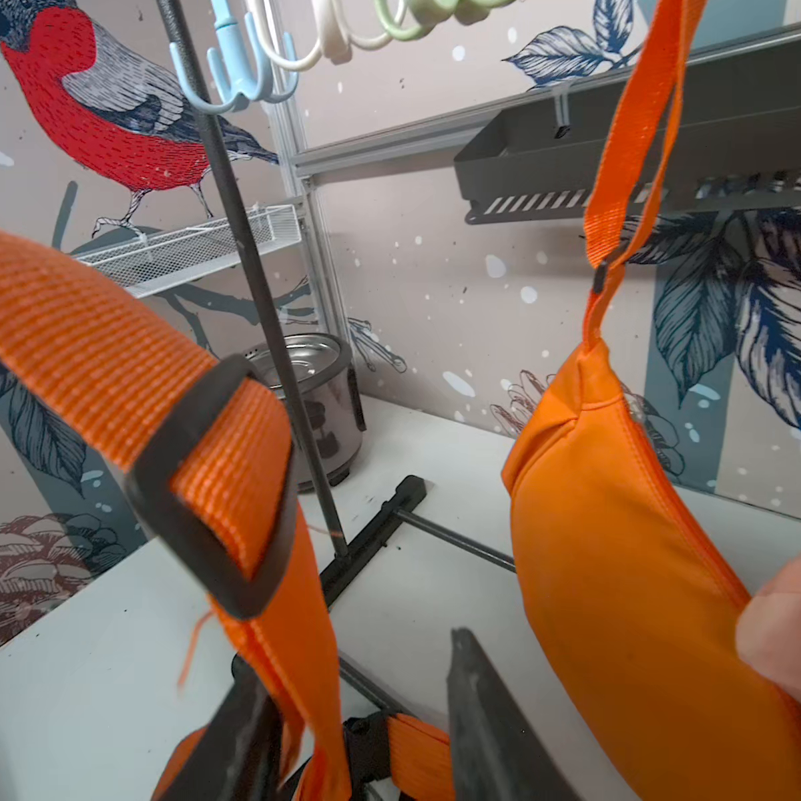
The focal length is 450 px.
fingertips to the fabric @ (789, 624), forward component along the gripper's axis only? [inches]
2.7 inches
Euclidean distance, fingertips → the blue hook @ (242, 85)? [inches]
12.5 inches
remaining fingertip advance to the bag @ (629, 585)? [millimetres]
137 millimetres
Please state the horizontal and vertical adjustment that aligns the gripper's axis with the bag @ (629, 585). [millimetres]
Right by 160 millimetres, down by 132 millimetres
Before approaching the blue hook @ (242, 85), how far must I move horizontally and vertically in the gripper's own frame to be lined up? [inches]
Left by 3.2 inches, up by 4.9 inches
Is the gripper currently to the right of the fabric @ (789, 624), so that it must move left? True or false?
False
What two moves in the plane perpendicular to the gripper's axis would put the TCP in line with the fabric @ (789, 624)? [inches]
Right by 7.1 inches, down by 3.1 inches
